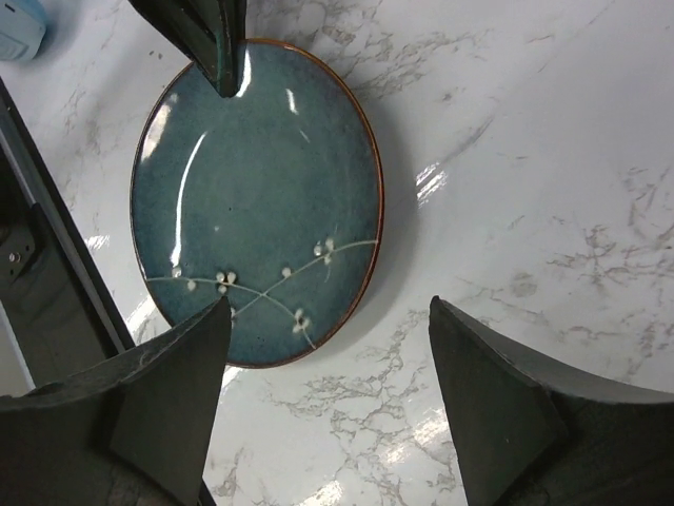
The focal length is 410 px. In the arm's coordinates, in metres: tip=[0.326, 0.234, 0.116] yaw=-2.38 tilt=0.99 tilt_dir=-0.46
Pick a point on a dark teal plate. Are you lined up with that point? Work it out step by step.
Dark teal plate: pixel (258, 190)
Spot straight below the gripper: (413, 295)
Offset right in the picture ≈ -0.107 m
Offset up in the picture ≈ 0.072 m
Picture right, in the arm's axes = (cos(yaw), sin(yaw)) = (cos(-2.38), sin(-2.38)) = (-0.724, -0.690)
Picture up, in the arm's axes = (-sin(yaw), cos(yaw)) = (0.690, -0.724)
Move = offset right · picture right + offset up · picture up = -0.107 · (-0.724, -0.690) + 0.072 · (0.690, -0.724) = (0.127, 0.022) m
Target = tip + move = (0.326, 0.234) + (0.127, 0.022) = (0.453, 0.256) m
Distance to move = √(0.127² + 0.022²) = 0.129 m
Lined up (within 0.02 m)? 0.129 ≥ 0.02, so no
